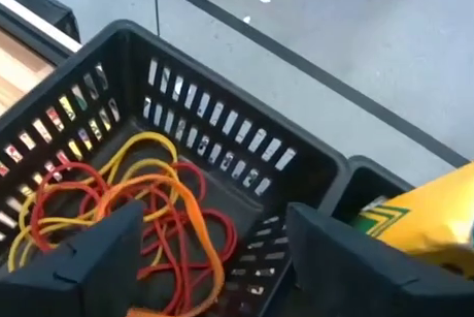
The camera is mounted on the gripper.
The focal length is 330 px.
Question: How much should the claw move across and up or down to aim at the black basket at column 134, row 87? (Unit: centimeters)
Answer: 3.7 centimetres left; 3.1 centimetres up

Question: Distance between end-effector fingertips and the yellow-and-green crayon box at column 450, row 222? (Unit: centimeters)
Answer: Around 6.0 centimetres

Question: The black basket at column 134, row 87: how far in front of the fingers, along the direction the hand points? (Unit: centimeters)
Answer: Around 6.6 centimetres

